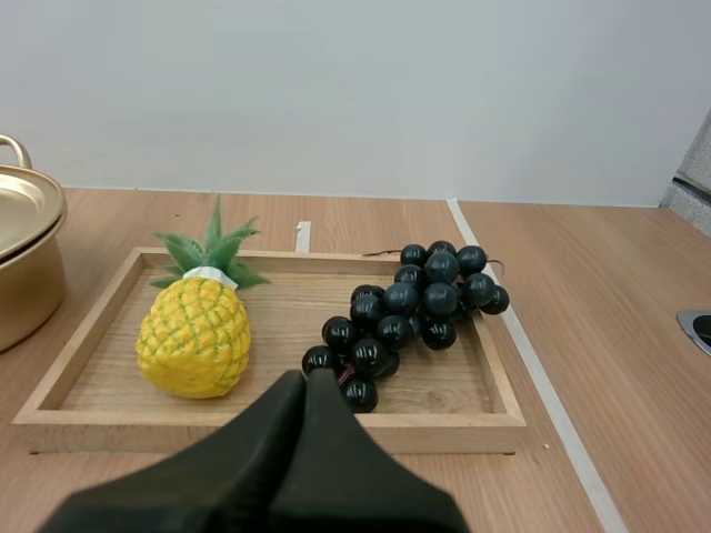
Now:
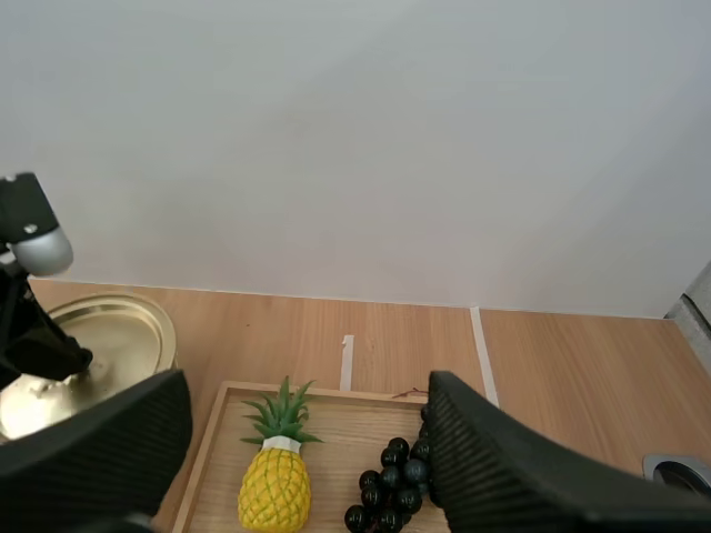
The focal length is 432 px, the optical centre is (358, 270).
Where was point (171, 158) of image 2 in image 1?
out of view
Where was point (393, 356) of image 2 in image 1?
[360, 237]
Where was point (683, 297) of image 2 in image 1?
[676, 180]
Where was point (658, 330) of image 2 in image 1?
[655, 214]
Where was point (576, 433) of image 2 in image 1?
[592, 295]
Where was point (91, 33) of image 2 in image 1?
out of view
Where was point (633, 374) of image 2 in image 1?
[641, 247]
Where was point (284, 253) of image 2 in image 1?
[223, 125]
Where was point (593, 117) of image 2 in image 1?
out of view
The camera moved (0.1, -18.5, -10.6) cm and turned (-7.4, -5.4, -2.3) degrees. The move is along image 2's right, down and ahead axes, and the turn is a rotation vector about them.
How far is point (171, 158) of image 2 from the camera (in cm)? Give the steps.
Match in image 1: out of view, so can't triangulate
Estimated depth ≈ 44.6 cm
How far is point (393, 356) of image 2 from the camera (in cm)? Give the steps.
Match in image 1: (360, 237)
Lens distortion: small
With the camera's turn undone = (360, 237) rotated by (7.4, 5.4, 2.3) degrees = (404, 181)
Parallax in y = 181 - 356 = -175 px
Pixels from centre = 181 - 270 = -89 px
Depth = (focal length * move down - pixels from centre * move ahead) / parallax = (432 * (-18.5) - (-89) * (-10.6)) / (-175) = (-7992 - 943.4) / (-175) = -8935.4 / (-175) = 51.1 cm
